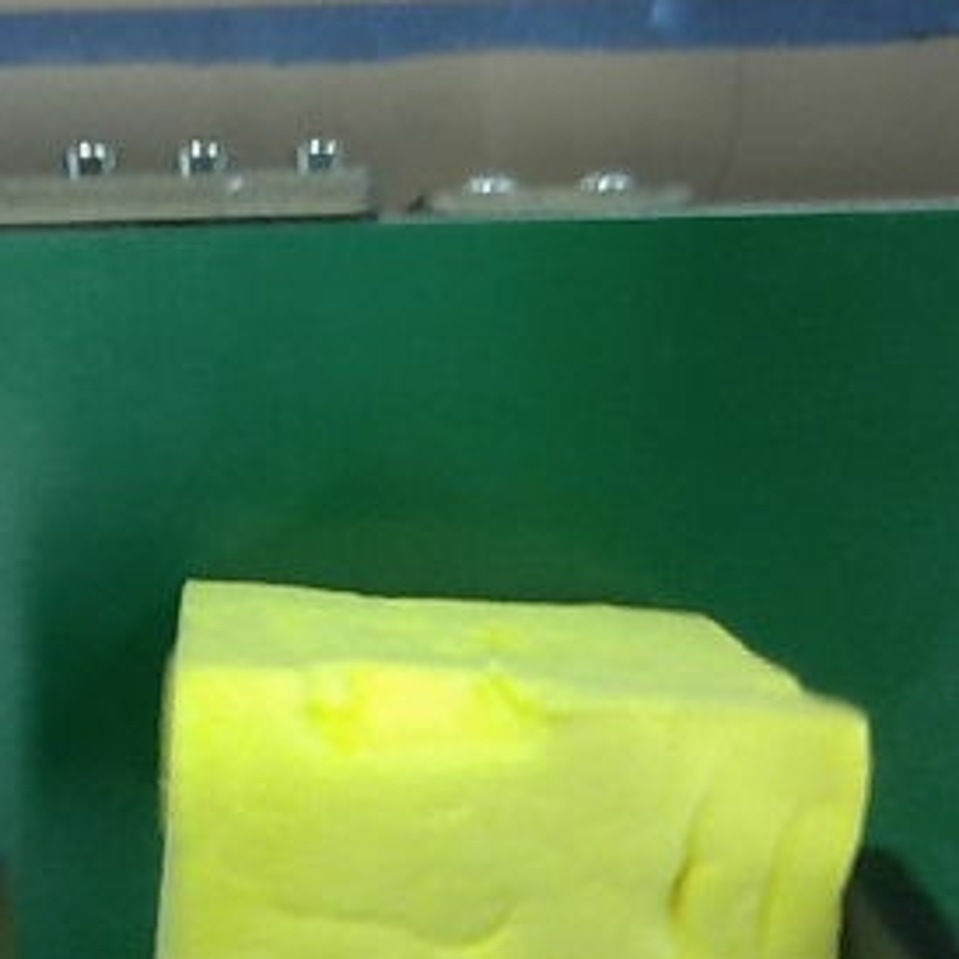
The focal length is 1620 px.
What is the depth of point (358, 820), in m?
0.14
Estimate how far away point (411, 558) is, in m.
0.19
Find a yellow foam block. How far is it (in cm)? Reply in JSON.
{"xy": [512, 859], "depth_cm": 13.8}
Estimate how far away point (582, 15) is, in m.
0.26
